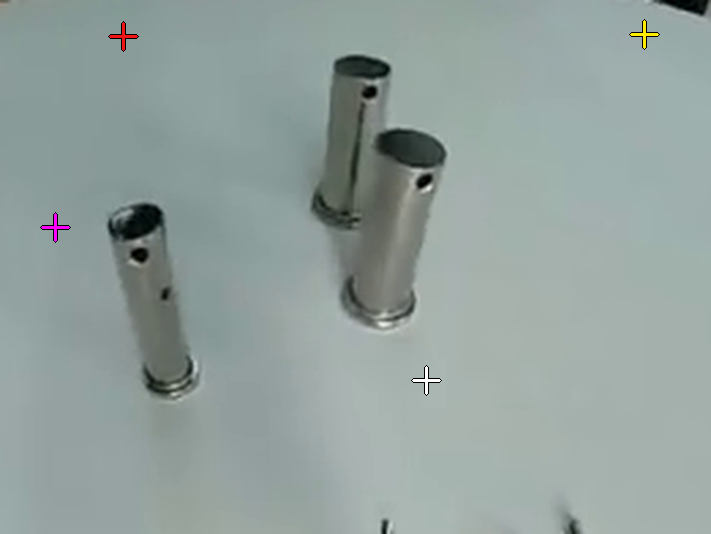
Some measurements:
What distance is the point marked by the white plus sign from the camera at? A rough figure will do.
Approximately 18 cm.
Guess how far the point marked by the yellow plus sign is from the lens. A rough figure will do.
50 cm.
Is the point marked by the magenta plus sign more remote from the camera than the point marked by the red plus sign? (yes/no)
No
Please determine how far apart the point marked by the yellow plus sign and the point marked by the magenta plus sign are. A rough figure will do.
I get 55 cm.
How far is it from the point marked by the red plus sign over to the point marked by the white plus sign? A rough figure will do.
Roughly 31 cm in a straight line.
